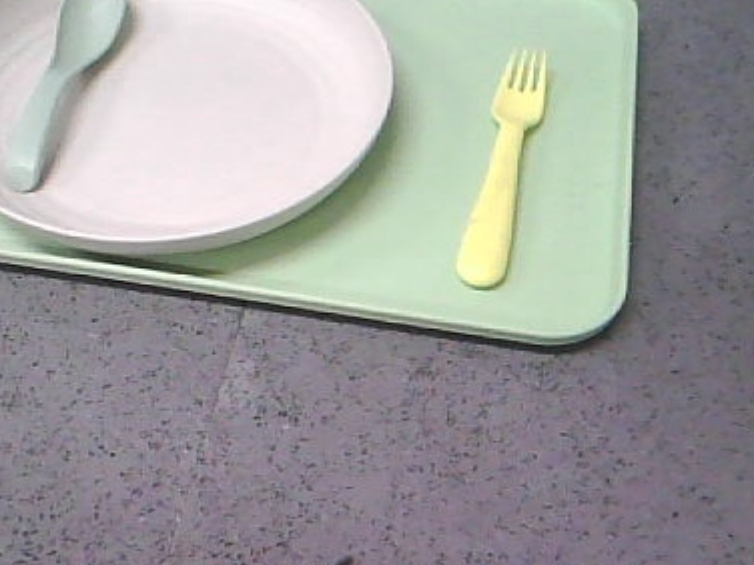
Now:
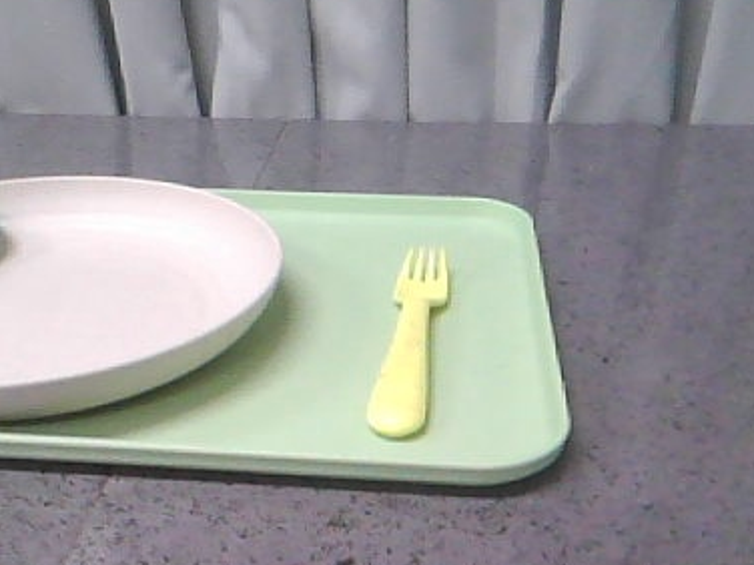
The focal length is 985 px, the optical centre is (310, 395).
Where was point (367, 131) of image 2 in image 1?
out of view
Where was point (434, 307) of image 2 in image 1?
[528, 129]
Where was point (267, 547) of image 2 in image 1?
[370, 390]
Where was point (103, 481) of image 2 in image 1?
[241, 313]
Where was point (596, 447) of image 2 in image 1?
[647, 304]
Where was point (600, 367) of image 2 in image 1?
[668, 210]
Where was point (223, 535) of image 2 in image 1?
[337, 376]
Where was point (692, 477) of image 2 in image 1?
[719, 343]
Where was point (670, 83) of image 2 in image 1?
out of view
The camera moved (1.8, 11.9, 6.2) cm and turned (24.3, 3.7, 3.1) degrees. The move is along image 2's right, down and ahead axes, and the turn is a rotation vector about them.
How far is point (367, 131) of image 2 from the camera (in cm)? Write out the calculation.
Same point in image 1: out of view, so can't triangulate
Depth by eye: about 71.5 cm
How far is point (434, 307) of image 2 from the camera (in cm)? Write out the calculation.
Same point in image 1: (528, 129)
Lens distortion: small
Corrected for the turn = (528, 129) rotated by (-24.3, -3.7, -3.1) degrees = (454, 546)
Shift in y = 546 - 307 = 239 px
Pixels from centre = 546 - 395 = 151 px
Depth = (focal length * move down - pixels from centre * move ahead) / shift = (985 * 11.9 - 151 * 6.2) / 239 = (11721.5 - 936.2) / 239 = 10785.3 / 239 = 45.1 cm
